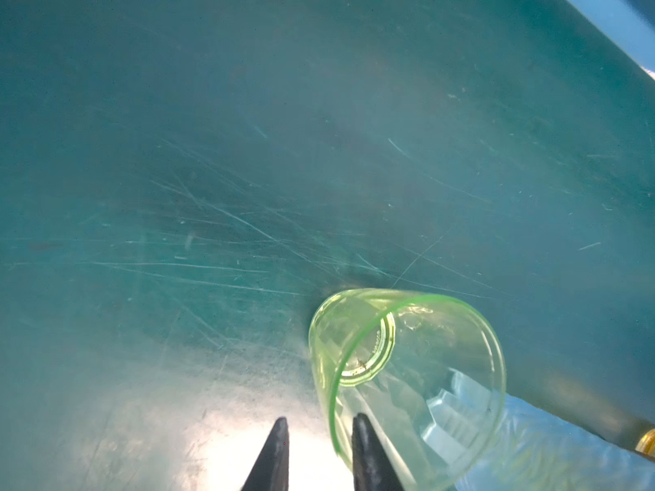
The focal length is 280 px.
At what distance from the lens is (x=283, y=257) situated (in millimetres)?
159

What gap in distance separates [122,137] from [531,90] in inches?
10.20

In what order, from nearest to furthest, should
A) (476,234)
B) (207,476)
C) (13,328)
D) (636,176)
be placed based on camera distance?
(13,328) < (207,476) < (476,234) < (636,176)

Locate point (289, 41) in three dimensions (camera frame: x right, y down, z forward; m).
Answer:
(-0.021, -0.104, 0.160)

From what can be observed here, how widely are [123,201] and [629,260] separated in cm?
37.5

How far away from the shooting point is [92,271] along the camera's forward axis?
0.133 meters

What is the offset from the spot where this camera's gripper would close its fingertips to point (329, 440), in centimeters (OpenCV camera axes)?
(0.5, 5.9, 7.9)

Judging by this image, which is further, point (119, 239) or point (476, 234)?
point (476, 234)

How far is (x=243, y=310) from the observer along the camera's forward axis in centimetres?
15.3

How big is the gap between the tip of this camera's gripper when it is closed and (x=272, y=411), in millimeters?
83

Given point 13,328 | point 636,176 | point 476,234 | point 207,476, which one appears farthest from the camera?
point 636,176

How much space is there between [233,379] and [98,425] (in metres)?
0.070

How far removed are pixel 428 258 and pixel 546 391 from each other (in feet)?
0.502

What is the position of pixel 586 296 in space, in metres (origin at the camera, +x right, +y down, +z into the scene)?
(0.211, 0.039, 0.227)

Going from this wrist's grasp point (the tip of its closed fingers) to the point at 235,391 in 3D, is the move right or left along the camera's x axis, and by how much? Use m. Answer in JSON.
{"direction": "left", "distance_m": 0.050}

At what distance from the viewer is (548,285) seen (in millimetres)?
216

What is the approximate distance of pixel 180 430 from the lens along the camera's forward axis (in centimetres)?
14.4

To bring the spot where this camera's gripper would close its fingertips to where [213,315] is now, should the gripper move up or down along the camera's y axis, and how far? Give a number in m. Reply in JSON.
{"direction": "up", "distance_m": 0.022}

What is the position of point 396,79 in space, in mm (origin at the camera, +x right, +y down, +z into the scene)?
(42, -93, 178)

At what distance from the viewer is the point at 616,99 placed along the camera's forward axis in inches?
9.04

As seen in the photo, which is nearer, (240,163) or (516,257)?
(240,163)

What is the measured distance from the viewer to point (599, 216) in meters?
0.229

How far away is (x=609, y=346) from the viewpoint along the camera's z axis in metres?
0.237

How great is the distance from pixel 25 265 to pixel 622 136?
40.1cm

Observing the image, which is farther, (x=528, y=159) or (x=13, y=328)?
(x=528, y=159)

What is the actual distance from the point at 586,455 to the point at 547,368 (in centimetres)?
11.8

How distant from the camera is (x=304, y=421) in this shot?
0.163 meters
